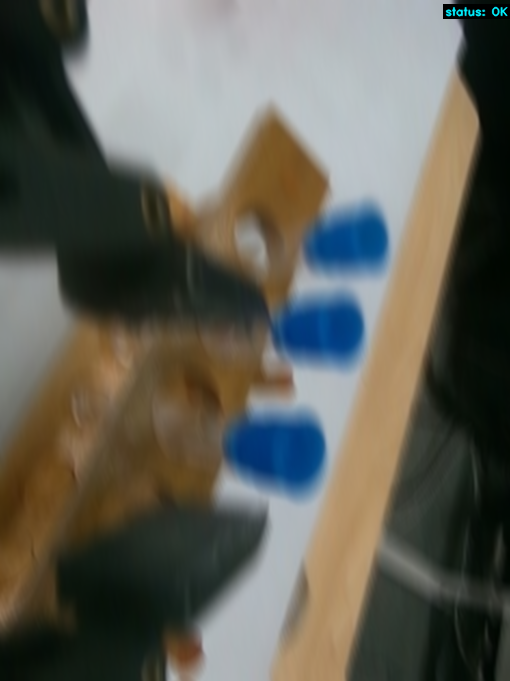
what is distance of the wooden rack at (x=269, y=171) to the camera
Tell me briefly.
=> Roughly 15.6 centimeters.
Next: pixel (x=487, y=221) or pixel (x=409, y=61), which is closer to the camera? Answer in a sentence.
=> Pixel (x=409, y=61) is the nearer one.
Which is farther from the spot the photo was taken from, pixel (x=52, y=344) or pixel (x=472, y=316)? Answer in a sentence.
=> The more distant is pixel (x=472, y=316).
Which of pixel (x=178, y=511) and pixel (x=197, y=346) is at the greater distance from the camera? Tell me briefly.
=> Probably pixel (x=197, y=346).
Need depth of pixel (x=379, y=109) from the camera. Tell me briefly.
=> Approximately 37.0 centimeters.
